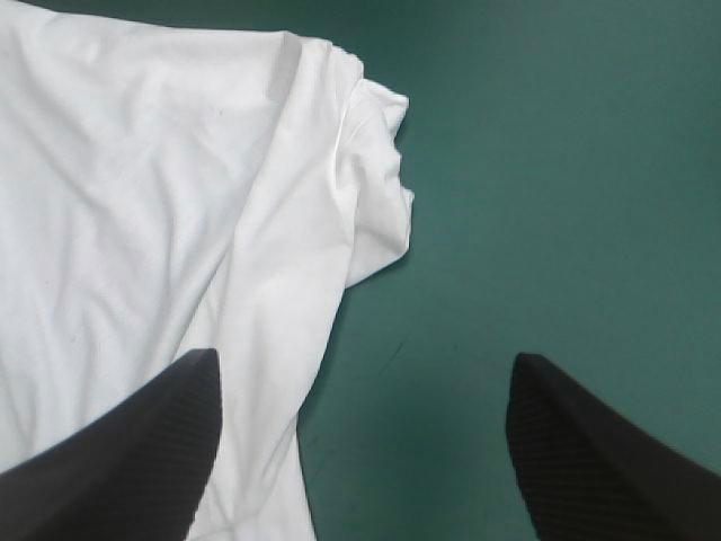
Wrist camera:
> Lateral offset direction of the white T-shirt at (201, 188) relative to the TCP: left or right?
left
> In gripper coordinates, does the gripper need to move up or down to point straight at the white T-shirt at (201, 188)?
down
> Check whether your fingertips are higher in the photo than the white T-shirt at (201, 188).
no
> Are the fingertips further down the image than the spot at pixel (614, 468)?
no
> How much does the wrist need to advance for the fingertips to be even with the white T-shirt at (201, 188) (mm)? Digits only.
296
